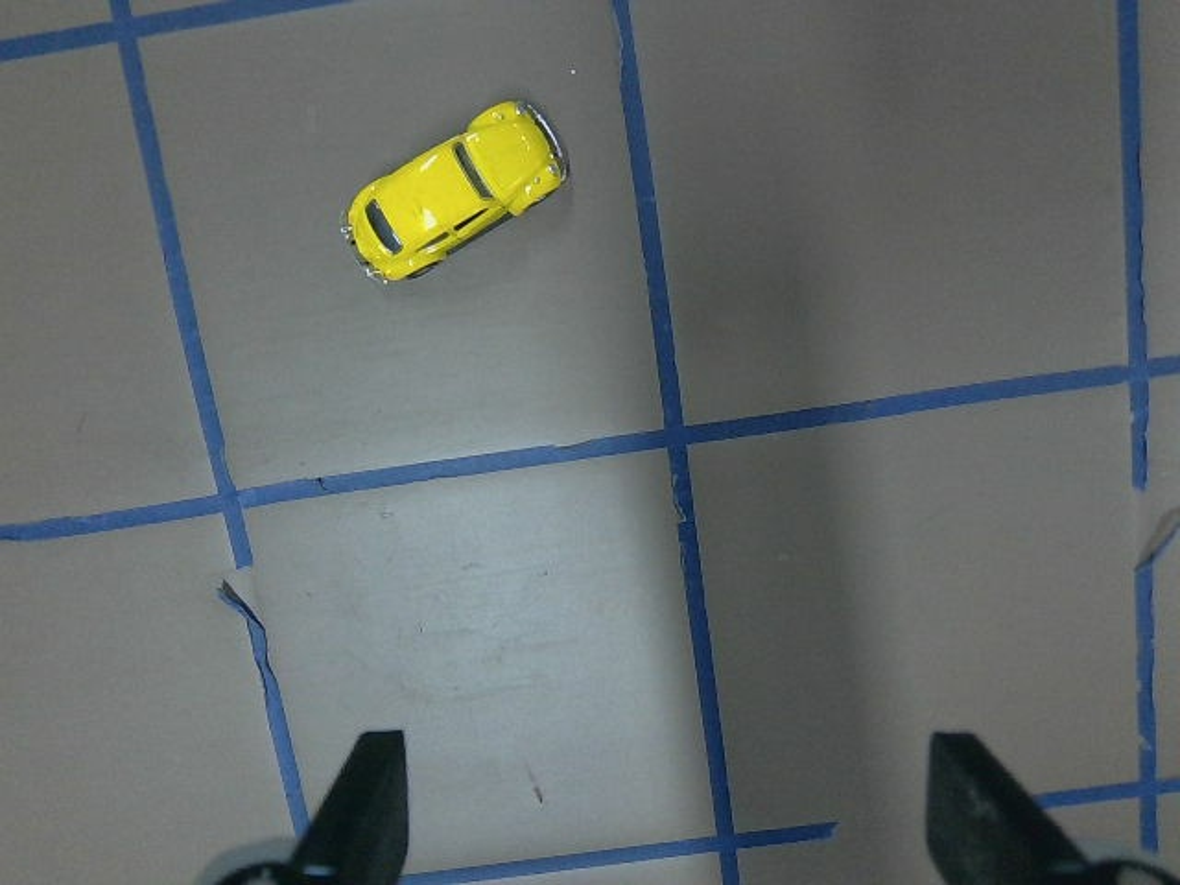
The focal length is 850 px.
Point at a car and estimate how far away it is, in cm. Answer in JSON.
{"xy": [489, 174], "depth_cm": 39.8}
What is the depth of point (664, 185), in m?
0.428
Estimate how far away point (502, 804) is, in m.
0.489
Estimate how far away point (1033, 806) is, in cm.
11.8
